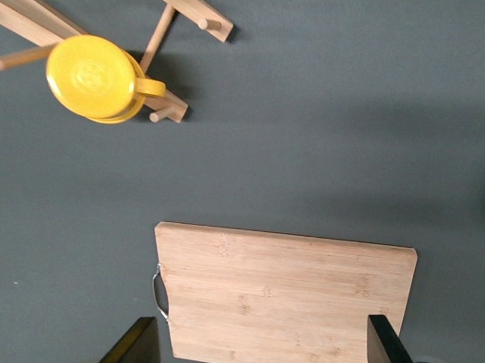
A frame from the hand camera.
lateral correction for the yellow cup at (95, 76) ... Left
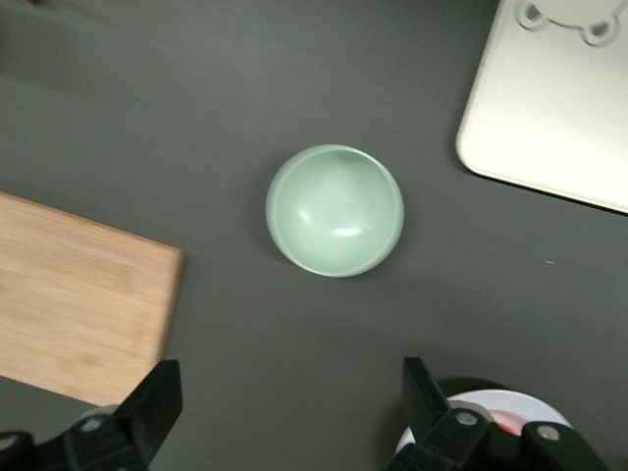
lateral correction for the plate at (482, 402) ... Right
